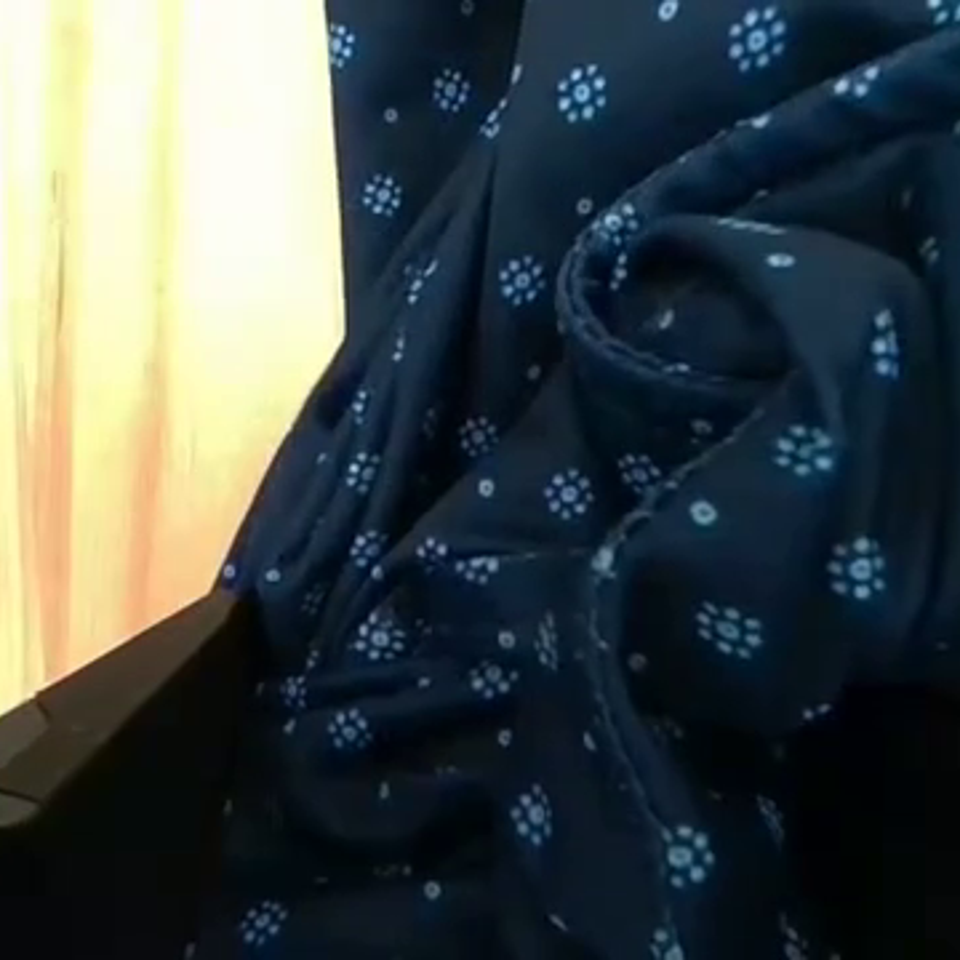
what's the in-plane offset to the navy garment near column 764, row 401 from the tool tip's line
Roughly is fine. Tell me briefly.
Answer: Approximately 18 millimetres right and 37 millimetres up.
